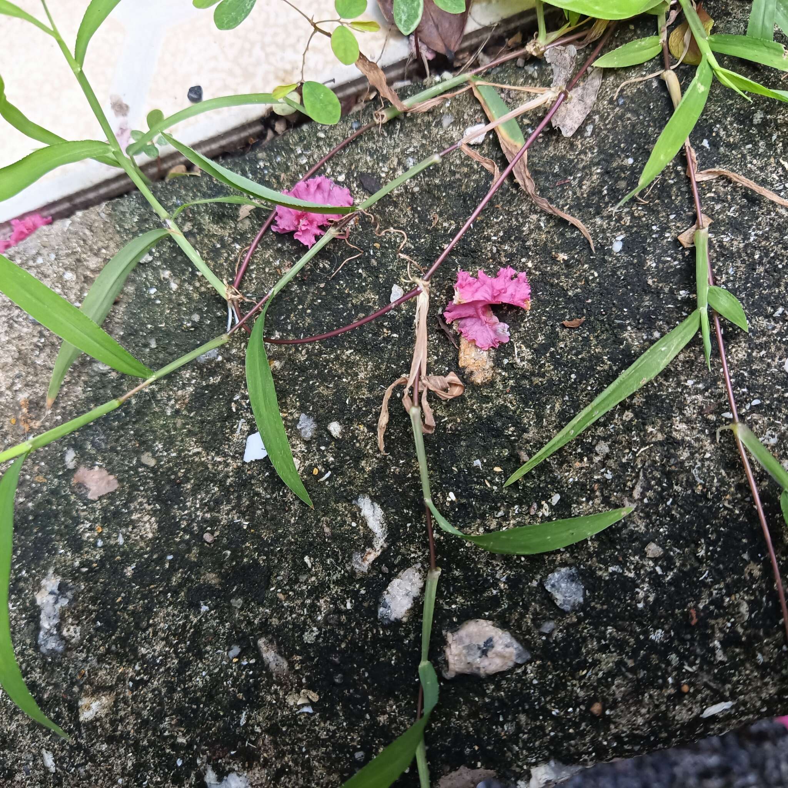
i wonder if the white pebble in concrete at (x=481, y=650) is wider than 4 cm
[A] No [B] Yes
A
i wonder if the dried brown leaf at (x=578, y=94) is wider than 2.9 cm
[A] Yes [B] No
B
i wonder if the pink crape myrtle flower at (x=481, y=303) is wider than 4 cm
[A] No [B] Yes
A
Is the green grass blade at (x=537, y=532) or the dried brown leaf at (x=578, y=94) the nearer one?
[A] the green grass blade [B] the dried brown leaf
A
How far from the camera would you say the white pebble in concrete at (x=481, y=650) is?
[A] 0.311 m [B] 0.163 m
B
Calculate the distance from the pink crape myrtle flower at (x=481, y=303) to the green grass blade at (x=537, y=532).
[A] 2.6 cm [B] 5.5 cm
B
